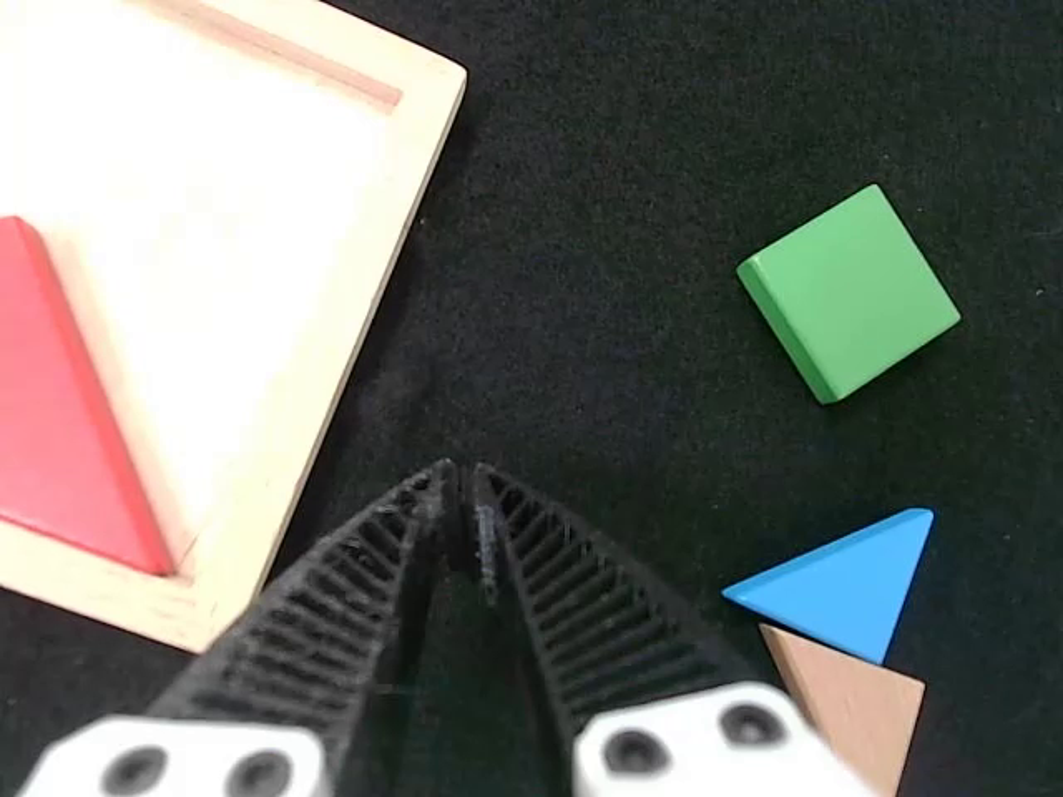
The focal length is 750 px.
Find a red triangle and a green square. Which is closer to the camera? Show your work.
Red triangle: at (68, 477), depth ≈ 13.4 cm
Green square: at (851, 298), depth ≈ 16.2 cm
Depths: 13.4 < 16.2
Closer: red triangle
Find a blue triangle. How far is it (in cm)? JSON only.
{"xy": [839, 593], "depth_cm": 15.4}
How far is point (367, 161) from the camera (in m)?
0.156
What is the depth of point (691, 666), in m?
0.088
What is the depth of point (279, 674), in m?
0.087
